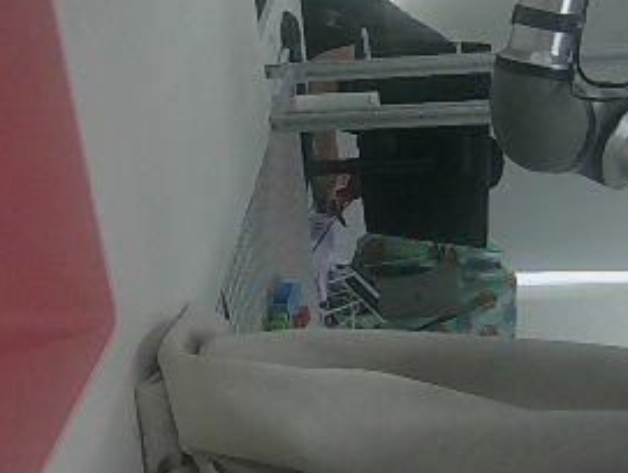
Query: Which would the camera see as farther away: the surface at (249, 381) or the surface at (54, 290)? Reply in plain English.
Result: Ranking the surface at (249, 381) and the surface at (54, 290) by depth, the farther comes out as the surface at (249, 381).
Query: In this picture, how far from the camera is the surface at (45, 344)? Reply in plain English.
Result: From the look of it, the surface at (45, 344) is 652mm from the camera.
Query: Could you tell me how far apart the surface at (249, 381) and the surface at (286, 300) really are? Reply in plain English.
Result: The surface at (249, 381) and the surface at (286, 300) are 830mm apart.
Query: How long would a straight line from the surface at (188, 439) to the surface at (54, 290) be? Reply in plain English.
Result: Measured in 3D, the distance from the surface at (188, 439) to the surface at (54, 290) is 402mm.
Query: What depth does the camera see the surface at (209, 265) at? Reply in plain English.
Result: The surface at (209, 265) is at a depth of 1351mm.
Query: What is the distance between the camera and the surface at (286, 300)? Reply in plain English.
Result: The camera sees the surface at (286, 300) at a depth of 1828mm.
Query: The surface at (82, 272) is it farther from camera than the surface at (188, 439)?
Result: No.
